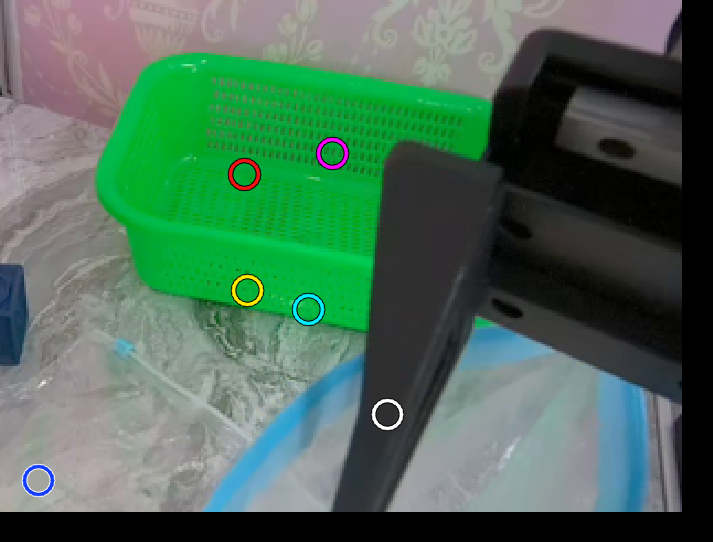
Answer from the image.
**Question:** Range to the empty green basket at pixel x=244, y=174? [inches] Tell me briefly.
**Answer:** 29.3 inches or so.

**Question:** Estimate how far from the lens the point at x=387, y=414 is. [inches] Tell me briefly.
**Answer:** About 5.3 inches from the camera.

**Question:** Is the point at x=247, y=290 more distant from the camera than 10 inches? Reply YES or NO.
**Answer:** YES

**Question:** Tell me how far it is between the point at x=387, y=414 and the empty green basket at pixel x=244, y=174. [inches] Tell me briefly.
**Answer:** 24.8 inches

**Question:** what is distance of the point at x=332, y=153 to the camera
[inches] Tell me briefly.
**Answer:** About 29.8 inches from the camera.

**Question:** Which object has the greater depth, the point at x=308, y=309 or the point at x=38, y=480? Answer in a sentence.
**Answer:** The point at x=308, y=309 sits farther back.

